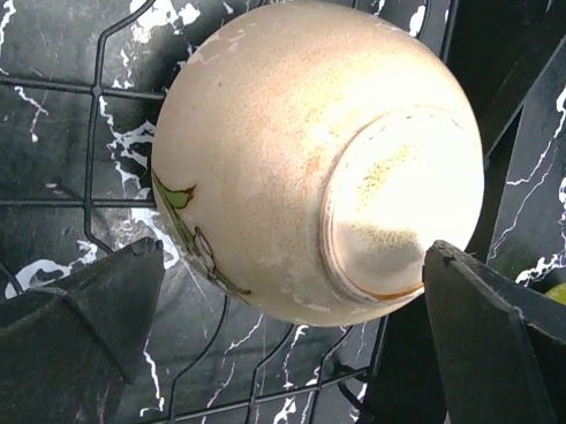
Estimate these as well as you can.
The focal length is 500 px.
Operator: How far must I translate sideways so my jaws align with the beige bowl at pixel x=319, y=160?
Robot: right by 0.9 centimetres
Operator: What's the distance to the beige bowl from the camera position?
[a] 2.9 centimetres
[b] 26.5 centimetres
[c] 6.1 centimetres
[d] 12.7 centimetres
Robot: [d] 12.7 centimetres
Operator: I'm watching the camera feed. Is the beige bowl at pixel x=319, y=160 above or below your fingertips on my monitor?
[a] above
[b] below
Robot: [a] above
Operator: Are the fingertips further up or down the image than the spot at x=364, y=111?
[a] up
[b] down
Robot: [b] down
